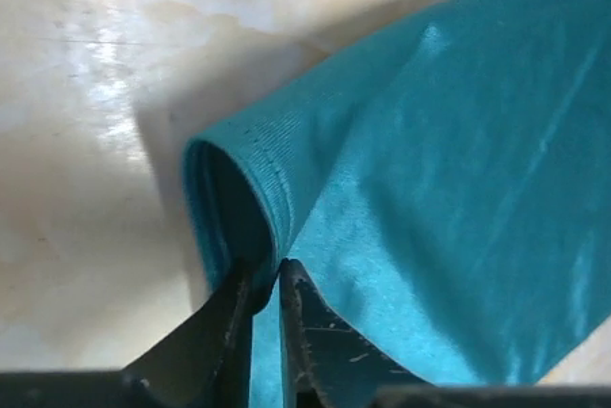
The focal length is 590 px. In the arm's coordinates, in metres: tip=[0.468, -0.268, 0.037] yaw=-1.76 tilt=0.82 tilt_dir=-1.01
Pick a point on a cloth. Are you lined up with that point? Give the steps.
Cloth: pixel (491, 163)
Where the gripper would land if it went straight down: (265, 273)
Gap right in the image: about 0.122 m
Gap up in the image: about 0.004 m
Image right, in the arm's axes = (cos(yaw), sin(yaw)) = (cos(-1.76), sin(-1.76)) = (-0.188, -0.982)
Image up, in the arm's axes = (-sin(yaw), cos(yaw)) = (0.982, -0.188)
Move = gap right * image right + gap up * image up = 0.122 * (-0.188, -0.982) + 0.004 * (0.982, -0.188) = (-0.019, -0.121) m
Target = tip + move = (0.468, -0.268) + (-0.019, -0.121) = (0.449, -0.389) m
Length of the move = sqrt((-0.019)^2 + (-0.121)^2) = 0.122 m
Lined up (within 0.02 m)? 0.122 >= 0.02, so no
